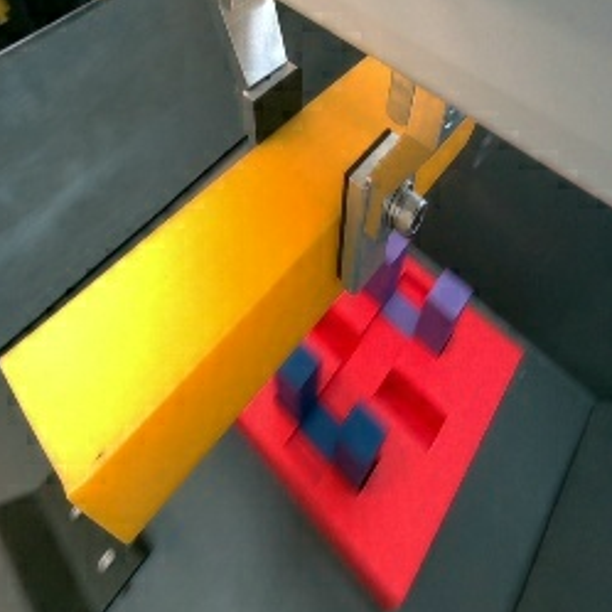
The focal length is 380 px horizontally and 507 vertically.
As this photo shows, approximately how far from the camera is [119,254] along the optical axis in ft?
1.681

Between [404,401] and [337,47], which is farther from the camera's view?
[337,47]

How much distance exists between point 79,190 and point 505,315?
21.55 inches

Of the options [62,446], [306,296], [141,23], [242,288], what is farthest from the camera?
[141,23]

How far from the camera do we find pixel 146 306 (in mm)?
106

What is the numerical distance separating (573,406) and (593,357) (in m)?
0.047

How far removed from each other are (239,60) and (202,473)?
0.338 meters

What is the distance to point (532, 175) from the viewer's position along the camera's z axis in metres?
0.372

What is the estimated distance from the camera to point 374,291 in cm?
41.2

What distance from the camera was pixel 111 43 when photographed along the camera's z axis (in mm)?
497

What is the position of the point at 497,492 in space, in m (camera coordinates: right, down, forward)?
(0.196, 0.144, 0.395)

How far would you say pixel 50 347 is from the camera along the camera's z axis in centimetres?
10.0

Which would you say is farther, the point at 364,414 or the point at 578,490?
the point at 578,490

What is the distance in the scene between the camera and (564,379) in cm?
44.7

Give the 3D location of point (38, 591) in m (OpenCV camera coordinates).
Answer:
(-0.230, 0.184, 0.320)

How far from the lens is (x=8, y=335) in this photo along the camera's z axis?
448 millimetres

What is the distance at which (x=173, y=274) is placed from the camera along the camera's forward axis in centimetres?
11.1

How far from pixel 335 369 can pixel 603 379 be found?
294mm

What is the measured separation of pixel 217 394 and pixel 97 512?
3.8 centimetres

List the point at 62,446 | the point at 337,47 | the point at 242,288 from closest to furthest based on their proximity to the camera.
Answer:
the point at 62,446 → the point at 242,288 → the point at 337,47

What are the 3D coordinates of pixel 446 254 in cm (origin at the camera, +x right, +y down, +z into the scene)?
(17.7, -4.9, 48.8)

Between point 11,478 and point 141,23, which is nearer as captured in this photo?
point 11,478

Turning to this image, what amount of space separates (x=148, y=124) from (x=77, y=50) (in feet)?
0.337
